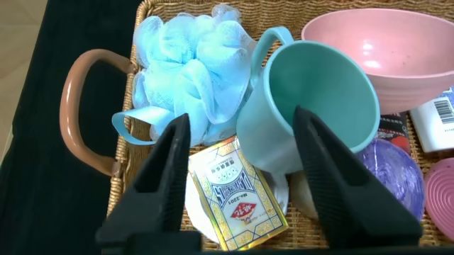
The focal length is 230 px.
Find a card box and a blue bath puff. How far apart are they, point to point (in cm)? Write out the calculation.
Card box: at (237, 195), depth ≈ 20.8 cm
Blue bath puff: at (184, 64), depth ≈ 20.3 cm
Gap across the image ≈ 12.7 cm
Depth gap = 20.8 - 20.3 = 0.5 cm
Distance = √(gap across the image² + depth gap²) = √(12.7² + 0.5²) = 12.7 cm
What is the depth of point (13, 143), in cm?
30.3
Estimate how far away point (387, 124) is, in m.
0.240
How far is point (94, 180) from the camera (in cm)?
28.2
